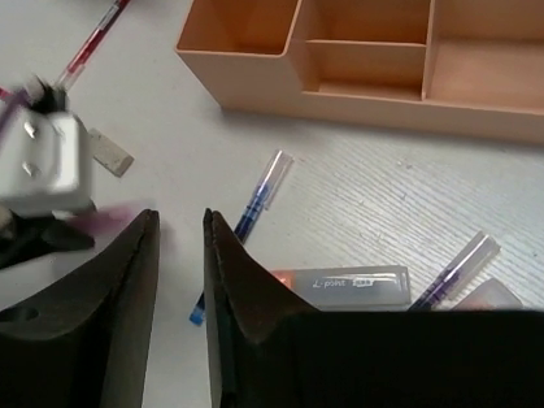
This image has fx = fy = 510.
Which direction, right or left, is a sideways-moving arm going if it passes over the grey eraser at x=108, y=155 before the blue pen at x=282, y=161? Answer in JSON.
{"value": "right"}
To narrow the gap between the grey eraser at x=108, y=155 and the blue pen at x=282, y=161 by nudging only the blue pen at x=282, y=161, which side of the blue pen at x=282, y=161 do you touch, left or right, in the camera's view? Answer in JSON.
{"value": "right"}
